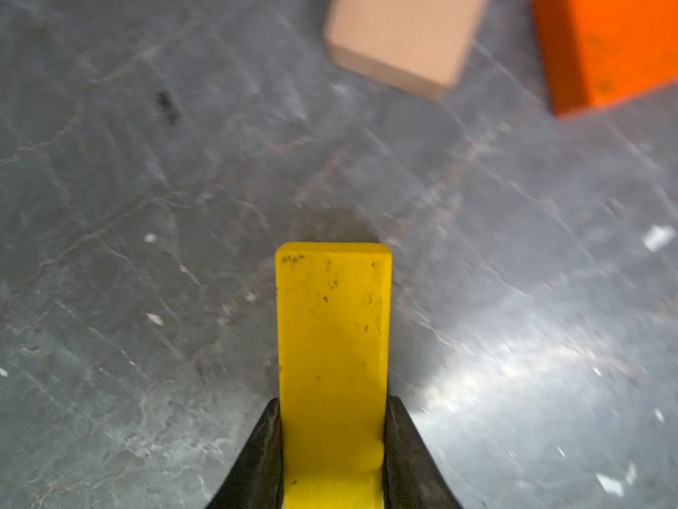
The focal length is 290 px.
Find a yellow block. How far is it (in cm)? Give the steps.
Pixel: (334, 279)
Opposite edges: (280, 385), (386, 385)
Size in the image = 386 - 280 = 106 px
Real size ≈ 2.7 cm
Depth = focal length × real size / size in the image = 290 × 2.7 / 106 = 7.4 cm
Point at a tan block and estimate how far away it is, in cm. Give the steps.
Pixel: (402, 41)
Opposite edges: (329, 50), (469, 50)
Size in the image = 469 - 329 = 140 px
Real size ≈ 3.1 cm
Depth = focal length × real size / size in the image = 290 × 3.1 / 140 = 6.4 cm
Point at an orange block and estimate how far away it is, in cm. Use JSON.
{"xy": [618, 48], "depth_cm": 6.0}
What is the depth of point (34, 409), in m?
0.116
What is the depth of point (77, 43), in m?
0.085
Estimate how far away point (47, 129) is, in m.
0.091
